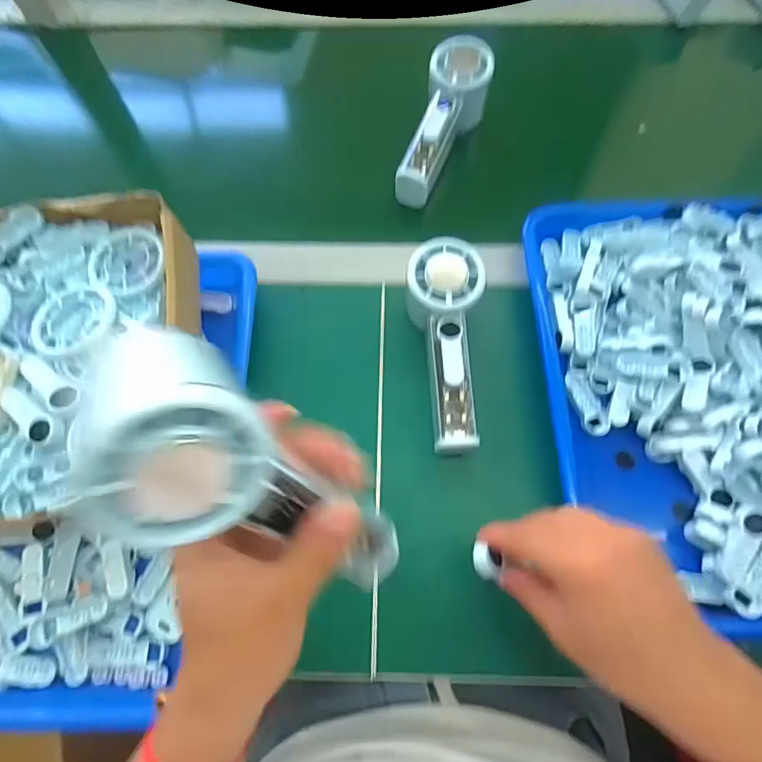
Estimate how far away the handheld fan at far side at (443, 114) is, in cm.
46.1
